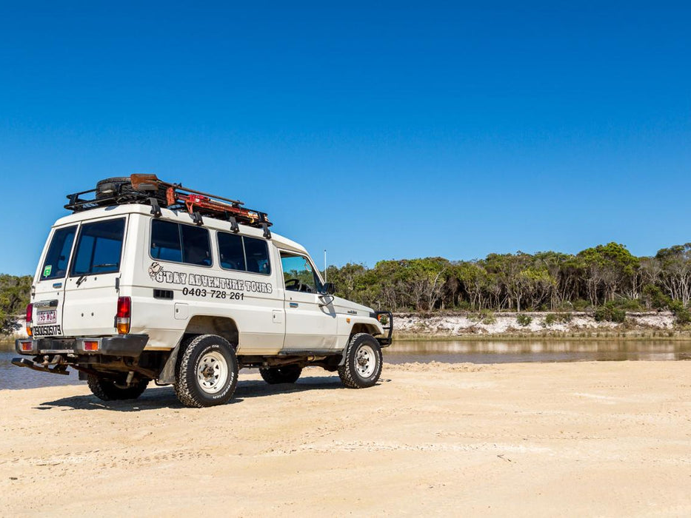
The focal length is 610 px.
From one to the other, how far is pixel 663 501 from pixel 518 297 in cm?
6634

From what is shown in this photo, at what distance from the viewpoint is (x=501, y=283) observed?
70.9 m

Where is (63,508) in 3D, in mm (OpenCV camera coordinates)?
(-1848, 1637, 4014)

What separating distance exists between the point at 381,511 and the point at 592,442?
2.90 m

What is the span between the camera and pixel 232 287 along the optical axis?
8960 millimetres

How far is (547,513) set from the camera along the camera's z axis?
3.81 metres

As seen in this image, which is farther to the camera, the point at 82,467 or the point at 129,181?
the point at 129,181

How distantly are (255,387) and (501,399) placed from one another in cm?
469

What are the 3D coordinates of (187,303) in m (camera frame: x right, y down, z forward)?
(-2.12, 0.59, 8.23)

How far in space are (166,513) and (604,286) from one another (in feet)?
247

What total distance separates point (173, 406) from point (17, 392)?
4211 mm

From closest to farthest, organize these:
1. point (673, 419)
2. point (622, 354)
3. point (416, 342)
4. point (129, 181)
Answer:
point (673, 419) → point (129, 181) → point (622, 354) → point (416, 342)

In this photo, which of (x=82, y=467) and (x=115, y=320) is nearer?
(x=82, y=467)

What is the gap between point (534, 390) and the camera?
10.1m

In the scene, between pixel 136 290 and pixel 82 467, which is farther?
pixel 136 290

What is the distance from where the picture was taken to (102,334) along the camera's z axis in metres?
7.68

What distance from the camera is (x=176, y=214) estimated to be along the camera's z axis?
334 inches

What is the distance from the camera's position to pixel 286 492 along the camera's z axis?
4.33m

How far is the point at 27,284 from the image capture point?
79.9 metres

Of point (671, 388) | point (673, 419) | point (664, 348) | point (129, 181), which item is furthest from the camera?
point (664, 348)

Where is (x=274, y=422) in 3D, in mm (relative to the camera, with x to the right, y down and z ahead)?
(-834, 1916, 7191)

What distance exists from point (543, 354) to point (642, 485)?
2562 cm

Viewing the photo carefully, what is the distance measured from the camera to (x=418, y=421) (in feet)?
23.1
